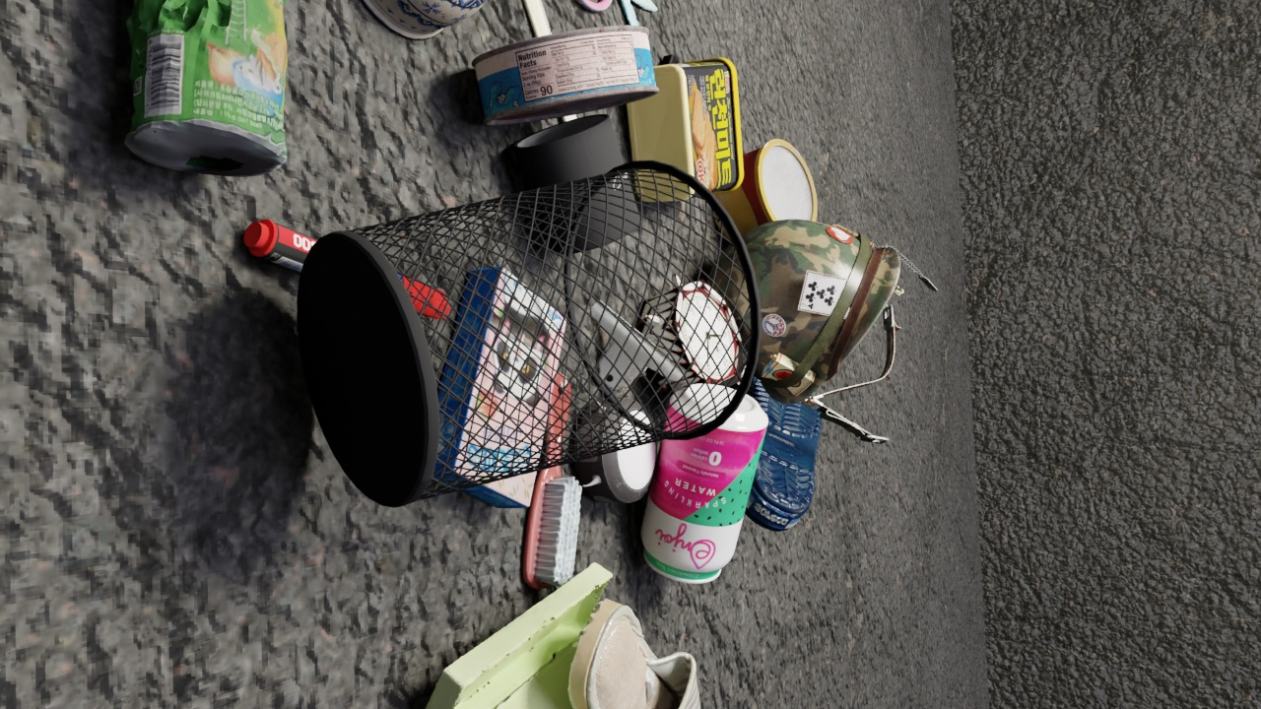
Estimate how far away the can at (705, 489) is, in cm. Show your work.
Endpoints: (745, 395), (698, 583)
Physical size ≈ 17.5 cm
Size in pixels = √((745 − 698)² + (583 − 395)²) = 194 px
Focal length ≈ 900 px
Distance from the camera = focal length × physical size ÷ size in pixels = 900 × 17.5 ÷ 194 = 81.2 cm
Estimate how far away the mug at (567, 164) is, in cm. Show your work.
Endpoints: (557, 124), (591, 249)
Physical size ≈ 10.4 cm
Size in pixels = √((591 − 557)² + (249 − 124)²) = 130 px
Distance from the camera = focal length × physical size ÷ size in pixels = 900 × 10.4 ÷ 130 = 72.0 cm
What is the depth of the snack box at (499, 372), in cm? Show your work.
Endpoints: (520, 282), (475, 497)
Physical size ≈ 15.7 cm
Size in pixels = √((520 − 475)² + (497 − 282)²) = 220 px
Distance from the camera = focal length × physical size ÷ size in pixels = 900 × 15.7 ÷ 220 = 64.2 cm
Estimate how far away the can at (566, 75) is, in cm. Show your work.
Endpoints: (478, 92), (651, 57)
Physical size ≈ 12.8 cm
Size in pixels = √((651 − 478)² + (92 − 57)²) = 177 px
Distance from the camera = focal length × physical size ÷ size in pixels = 900 × 12.8 ÷ 177 = 65.1 cm
